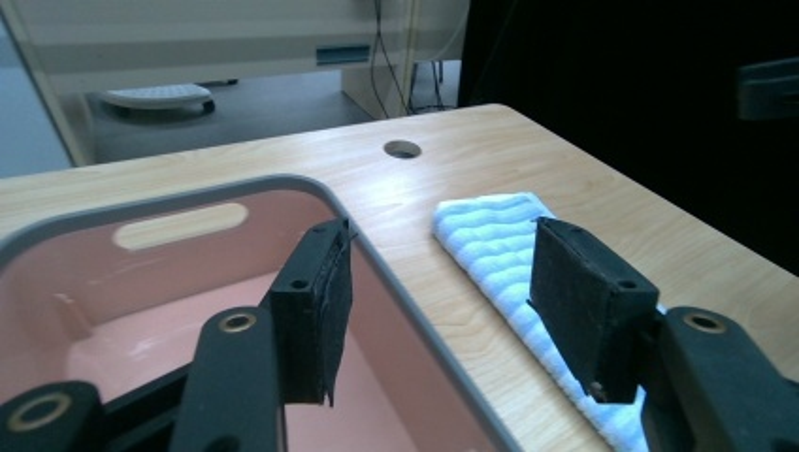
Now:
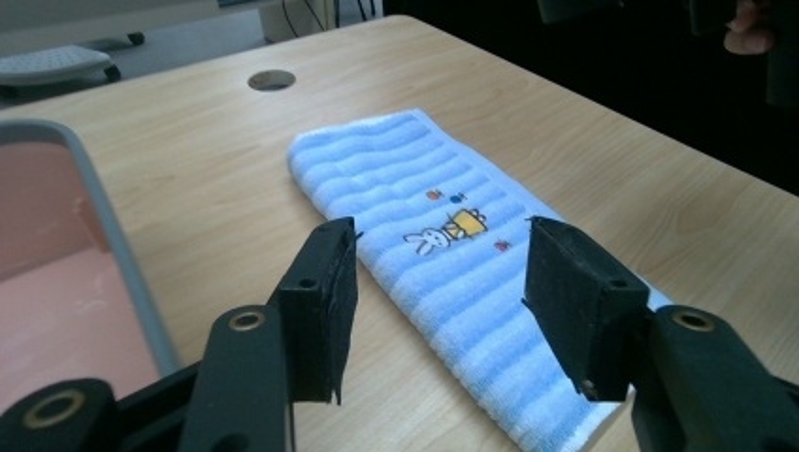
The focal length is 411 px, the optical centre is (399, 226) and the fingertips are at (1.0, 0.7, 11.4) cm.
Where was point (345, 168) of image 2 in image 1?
[481, 234]
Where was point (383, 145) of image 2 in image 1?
[507, 219]
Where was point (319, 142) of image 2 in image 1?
[460, 210]
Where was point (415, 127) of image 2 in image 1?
[530, 207]
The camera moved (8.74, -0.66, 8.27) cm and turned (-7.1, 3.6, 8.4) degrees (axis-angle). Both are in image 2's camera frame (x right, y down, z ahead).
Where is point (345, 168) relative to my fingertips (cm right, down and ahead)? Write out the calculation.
In image 1: (481, 234)
Lens distortion: small
With the camera's turn undone = (481, 234) rotated by (7.1, -3.6, -8.4) degrees = (452, 173)
Parallax in x = 452 - 345 = 107 px
Pixels from centre = 452 - 399 = 53 px
Depth = (focal length * move right - pixels from centre * move ahead) / parallax = (411 * 8.74 - 53 * 8.27) / 107 = (3592.14 - 438.31) / 107 = 3153.83 / 107 = 29.5 cm
Right of the camera = (x - centre x) * depth / focal length = (345 - 399) * 29.5 / 411 = -3.9 cm
Down from the camera = (y - centre y) * depth / focal length = (168 - 226) * 29.5 / 411 = -4.2 cm
From the fingertips = (right, down, depth) - fingertips = (-3.9, -4.2, 29.5) - (1.0, 0.7, 11.4) = (-4.9, -4.9, 18.1) cm
Between the fingers? no
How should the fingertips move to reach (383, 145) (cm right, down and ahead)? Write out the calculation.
In image 1: (507, 219)
Lens distortion: small
With the camera's turn undone = (507, 219) rotated by (7.1, -3.6, -8.4) degrees = (475, 154)
Parallax in x = 475 - 383 = 92 px
Pixels from centre = 475 - 399 = 76 px
Depth = (focal length * move right - pixels from centre * move ahead) / parallax = (411 * 8.74 - 76 * 8.27) / 92 = (3592.14 - 628.52) / 92 = 2963.62 / 92 = 32.2 cm
Right of the camera = (x - centre x) * depth / focal length = (383 - 399) * 32.2 / 411 = -1.3 cm
Down from the camera = (y - centre y) * depth / focal length = (145 - 226) * 32.2 / 411 = -6.3 cm
From the fingertips = (right, down, depth) - fingertips = (-1.3, -6.3, 32.2) - (1.0, 0.7, 11.4) = (-2.3, -7.0, 20.8) cm
Between the fingers? no
